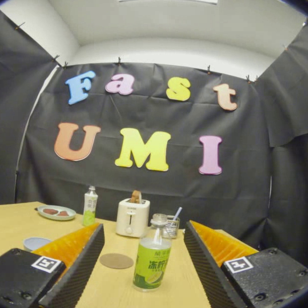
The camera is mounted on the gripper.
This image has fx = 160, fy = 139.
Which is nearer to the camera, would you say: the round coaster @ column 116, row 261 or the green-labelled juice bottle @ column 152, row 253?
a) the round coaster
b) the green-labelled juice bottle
b
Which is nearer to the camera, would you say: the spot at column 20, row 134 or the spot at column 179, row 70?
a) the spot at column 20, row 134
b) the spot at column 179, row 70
a
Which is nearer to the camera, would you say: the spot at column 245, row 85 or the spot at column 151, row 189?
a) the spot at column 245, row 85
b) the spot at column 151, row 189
b
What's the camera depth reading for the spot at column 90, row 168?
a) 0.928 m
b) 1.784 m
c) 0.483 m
a
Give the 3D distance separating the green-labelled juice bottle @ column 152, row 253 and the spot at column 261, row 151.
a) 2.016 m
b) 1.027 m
b
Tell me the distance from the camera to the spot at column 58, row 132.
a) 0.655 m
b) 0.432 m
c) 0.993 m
c
